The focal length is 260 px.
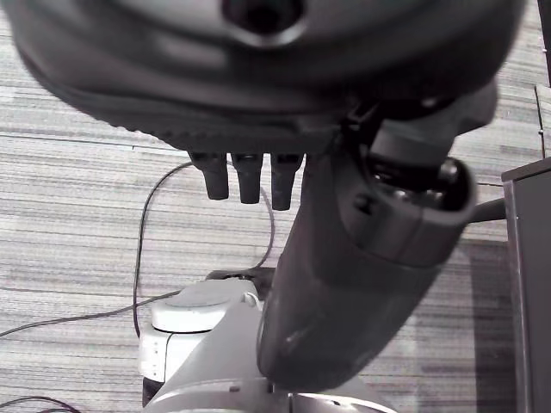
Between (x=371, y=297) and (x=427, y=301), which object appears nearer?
(x=371, y=297)

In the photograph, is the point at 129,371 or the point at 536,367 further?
the point at 129,371

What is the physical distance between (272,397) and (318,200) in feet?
0.255

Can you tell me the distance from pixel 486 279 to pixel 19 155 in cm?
112.5

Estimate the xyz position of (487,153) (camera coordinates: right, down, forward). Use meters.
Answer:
(0.591, -0.178, 0.736)

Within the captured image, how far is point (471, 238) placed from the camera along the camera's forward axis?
2.267ft

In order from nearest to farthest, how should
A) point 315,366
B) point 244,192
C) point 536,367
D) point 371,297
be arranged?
point 371,297, point 315,366, point 244,192, point 536,367

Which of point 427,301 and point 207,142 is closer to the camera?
point 207,142

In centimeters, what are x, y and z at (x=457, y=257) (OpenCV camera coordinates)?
(46.7, 10.5, 68.0)

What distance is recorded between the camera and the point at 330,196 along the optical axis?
6.1 cm

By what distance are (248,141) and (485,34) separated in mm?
47

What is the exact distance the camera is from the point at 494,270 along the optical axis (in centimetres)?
68.2

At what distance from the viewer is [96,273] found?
0.533 m

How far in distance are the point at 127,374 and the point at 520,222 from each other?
2.434 feet

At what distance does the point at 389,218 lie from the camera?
0.170ft

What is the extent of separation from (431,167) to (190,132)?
0.173ft

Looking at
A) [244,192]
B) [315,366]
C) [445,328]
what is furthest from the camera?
[445,328]

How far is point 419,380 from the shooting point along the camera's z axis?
2.055 feet

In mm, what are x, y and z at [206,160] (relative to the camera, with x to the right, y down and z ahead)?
(-31, -25, 114)

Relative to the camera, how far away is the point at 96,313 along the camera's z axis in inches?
20.63

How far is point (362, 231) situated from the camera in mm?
55

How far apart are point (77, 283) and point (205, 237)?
0.263 metres

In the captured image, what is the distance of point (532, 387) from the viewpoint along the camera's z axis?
1.185 ft
